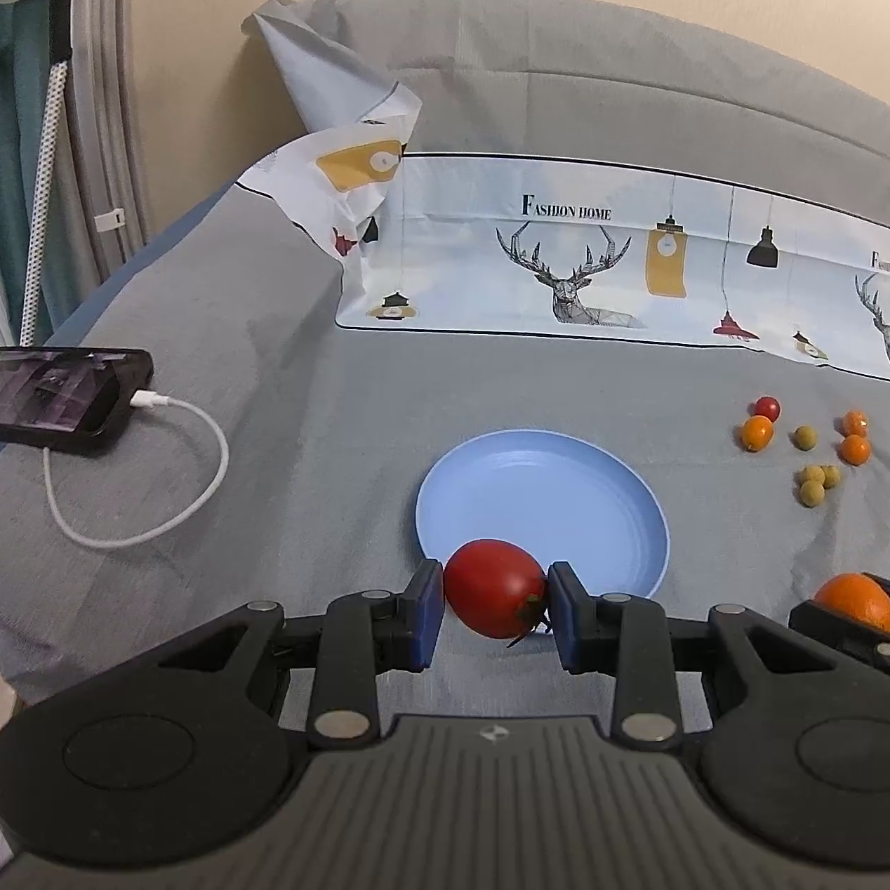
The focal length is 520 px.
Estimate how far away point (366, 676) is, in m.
0.072
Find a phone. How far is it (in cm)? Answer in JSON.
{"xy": [67, 400], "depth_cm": 21.2}
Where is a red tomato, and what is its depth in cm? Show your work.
Pixel: (492, 584)
Opposite edges: (491, 636), (497, 540)
Size in the image = sqrt((497 - 491)**2 + (636 - 540)**2) = 96 px
Actual size ~ 2.7 cm
Distance from the camera = focal length * actual size / size in the image = 520 * 2.7 / 96 = 14.6 cm
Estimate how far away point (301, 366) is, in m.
0.443
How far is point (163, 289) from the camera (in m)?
0.315
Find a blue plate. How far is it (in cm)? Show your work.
Pixel: (547, 492)
Opposite edges: (423, 481), (669, 534)
Size in the image = sqrt((669 - 423)**2 + (534 - 481)**2) = 252 px
Actual size ~ 19.7 cm
Distance from the camera = focal length * actual size / size in the image = 520 * 19.7 / 252 = 40.7 cm
